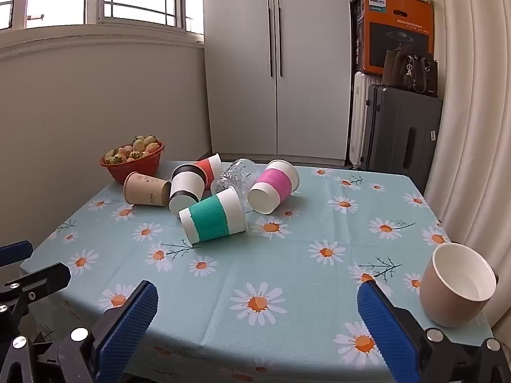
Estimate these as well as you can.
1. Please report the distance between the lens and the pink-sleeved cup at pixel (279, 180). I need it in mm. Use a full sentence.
In camera coordinates, the pink-sleeved cup at pixel (279, 180) has a depth of 436 millimetres.
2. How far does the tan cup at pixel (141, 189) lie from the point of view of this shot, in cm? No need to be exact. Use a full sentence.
The range from the camera to the tan cup at pixel (141, 189) is 45 centimetres.
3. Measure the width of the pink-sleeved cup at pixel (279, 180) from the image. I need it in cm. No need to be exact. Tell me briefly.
The pink-sleeved cup at pixel (279, 180) measures 6 centimetres across.
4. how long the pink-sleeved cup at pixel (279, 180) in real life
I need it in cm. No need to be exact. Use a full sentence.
The physical length of the pink-sleeved cup at pixel (279, 180) comes to roughly 11 centimetres.
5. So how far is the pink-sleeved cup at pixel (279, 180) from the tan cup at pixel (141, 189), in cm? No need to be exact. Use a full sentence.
The Euclidean distance from the pink-sleeved cup at pixel (279, 180) to the tan cup at pixel (141, 189) measures 27 centimetres.
